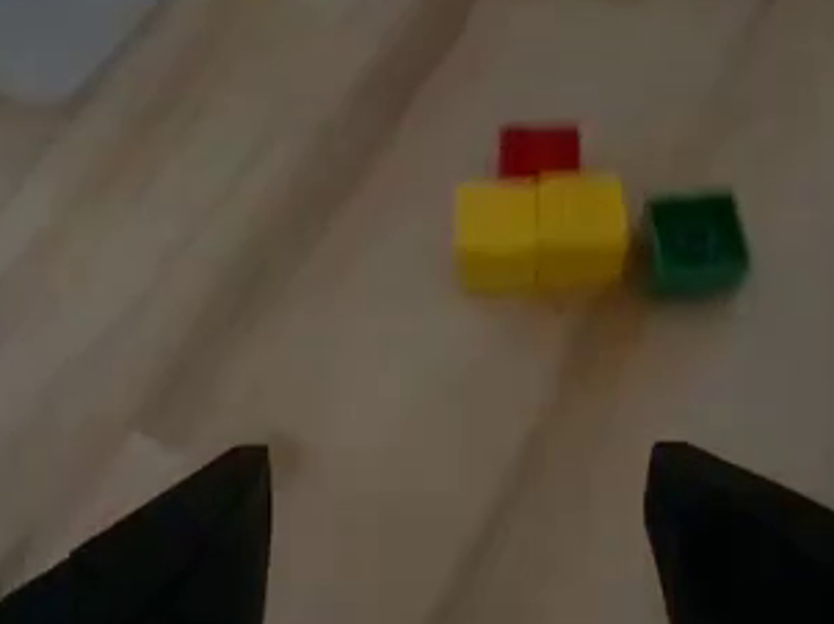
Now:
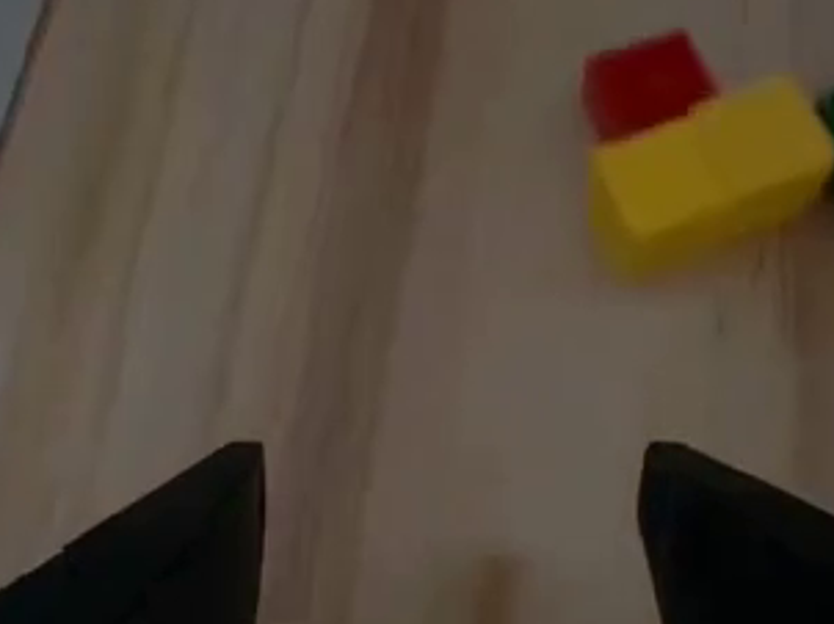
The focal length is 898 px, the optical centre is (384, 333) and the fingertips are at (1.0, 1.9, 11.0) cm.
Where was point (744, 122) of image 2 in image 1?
[571, 195]
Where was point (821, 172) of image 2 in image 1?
[616, 250]
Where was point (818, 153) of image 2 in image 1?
[613, 232]
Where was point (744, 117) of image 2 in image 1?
[574, 191]
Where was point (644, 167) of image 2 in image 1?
[486, 203]
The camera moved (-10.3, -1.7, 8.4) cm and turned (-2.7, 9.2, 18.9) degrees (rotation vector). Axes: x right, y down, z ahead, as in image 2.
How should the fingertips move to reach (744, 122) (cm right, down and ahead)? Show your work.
Match in image 1: (571, 195)
Lens distortion: small
Corrected for the turn = (571, 195) rotated by (2.7, -9.2, -18.9) degrees = (367, 125)
Disparity in x = 367 - 744 = -377 px
Pixels from centre = 367 - 384 = -17 px
Depth = (focal length * move right - pixels from centre * move ahead) / disparity = (898 * (-10.3) - (-17) * 8.4) / (-377) = (-9249.4 - (-142.8)) / (-377) = -9106.6 / (-377) = 24.2 cm
Right of the camera = (x - centre x) * depth / focal length = (744 - 384) * 24.2 / 898 = 9.7 cm
Down from the camera = (y - centre y) * depth / focal length = (122 - 333) * 24.2 / 898 = -5.7 cm
From the fingertips = (right, down, depth) - fingertips = (9.7, -5.7, 24.2) - (1.0, 1.9, 11.0) = (8.7, -7.6, 13.2) cm
If I closed now, would that point be between the fingertips? no
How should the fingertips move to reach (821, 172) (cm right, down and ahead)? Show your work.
Match in image 1: (616, 250)
Lens distortion: small
Corrected for the turn = (616, 250) rotated by (2.7, -9.2, -18.9) degrees = (426, 164)
Disparity in x = 426 - 821 = -395 px
Pixels from centre = 426 - 384 = 42 px
Depth = (focal length * move right - pixels from centre * move ahead) / disparity = (898 * (-10.3) - 42 * 8.4) / (-395) = (-9249.4 - 352.8) / (-395) = -9602.2 / (-395) = 24.3 cm
Right of the camera = (x - centre x) * depth / focal length = (821 - 384) * 24.3 / 898 = 11.8 cm
Down from the camera = (y - centre y) * depth / focal length = (172 - 333) * 24.3 / 898 = -4.4 cm
From the fingertips = (right, down, depth) - fingertips = (11.8, -4.4, 24.3) - (1.0, 1.9, 11.0) = (10.8, -6.3, 13.3) cm
If I closed now, would that point be between the fingertips? no
